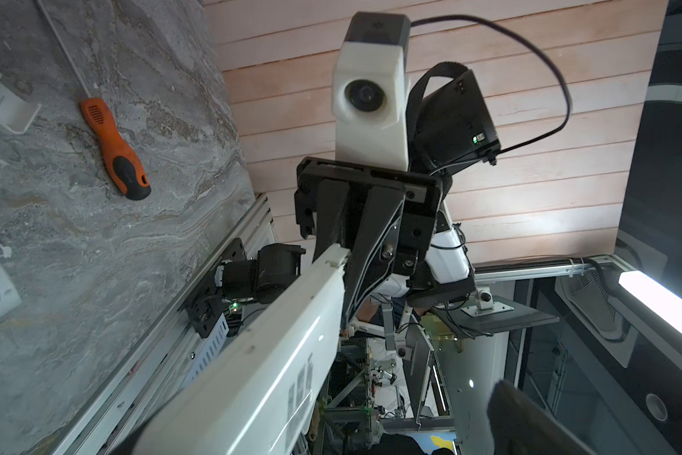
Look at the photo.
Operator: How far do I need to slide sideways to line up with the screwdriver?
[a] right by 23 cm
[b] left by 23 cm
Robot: b
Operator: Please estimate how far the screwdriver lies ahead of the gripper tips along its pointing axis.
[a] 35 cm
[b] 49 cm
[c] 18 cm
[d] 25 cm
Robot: d
